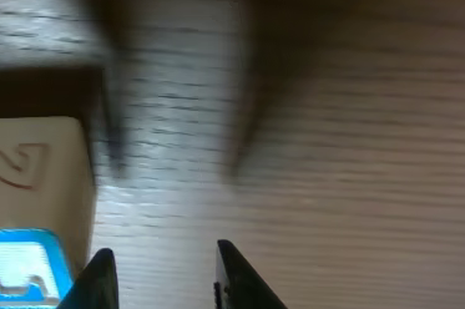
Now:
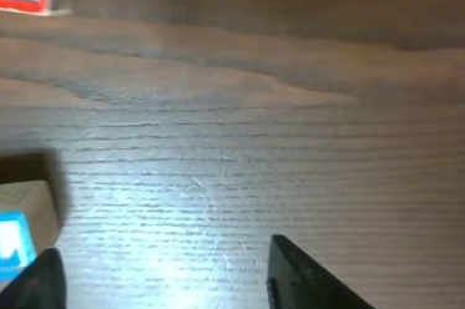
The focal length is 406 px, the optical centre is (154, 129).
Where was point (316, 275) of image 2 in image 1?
on the gripper
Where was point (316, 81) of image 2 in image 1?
out of view
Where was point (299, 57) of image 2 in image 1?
out of view
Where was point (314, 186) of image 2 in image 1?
out of view
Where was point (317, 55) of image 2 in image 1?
out of view
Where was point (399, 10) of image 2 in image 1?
out of view
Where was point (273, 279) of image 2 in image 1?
on the gripper
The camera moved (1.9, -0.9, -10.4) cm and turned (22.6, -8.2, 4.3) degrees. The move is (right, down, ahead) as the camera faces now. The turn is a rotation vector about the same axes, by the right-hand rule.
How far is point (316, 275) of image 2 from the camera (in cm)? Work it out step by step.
In image 1: it moves with the camera, so can't triangulate
Depth by eye ≈ 7.3 cm
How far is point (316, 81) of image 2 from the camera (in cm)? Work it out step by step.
In image 1: out of view, so can't triangulate
Depth by eye ≈ 16.2 cm
